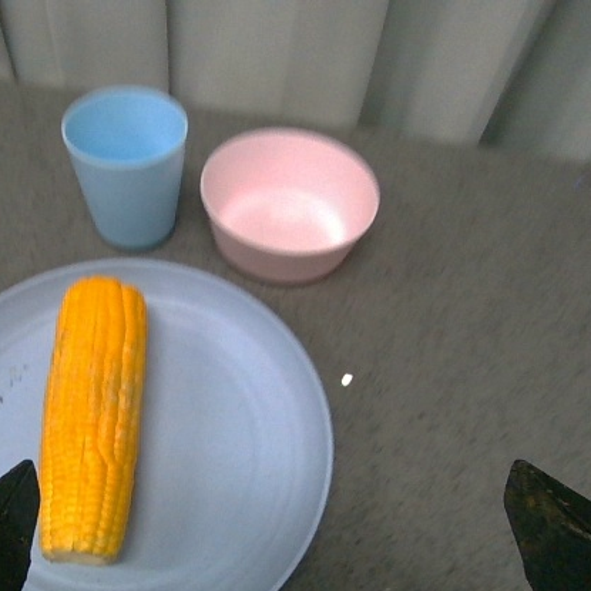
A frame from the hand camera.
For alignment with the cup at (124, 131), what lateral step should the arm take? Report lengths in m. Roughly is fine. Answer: left by 0.07 m
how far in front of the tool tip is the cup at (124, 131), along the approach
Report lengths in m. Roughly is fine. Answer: approx. 0.33 m
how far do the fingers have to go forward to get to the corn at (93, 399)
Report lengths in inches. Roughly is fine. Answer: approx. 6 in
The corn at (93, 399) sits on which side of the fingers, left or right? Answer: left
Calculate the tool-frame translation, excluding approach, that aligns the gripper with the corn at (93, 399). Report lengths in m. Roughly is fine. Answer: left by 0.07 m; down by 0.09 m
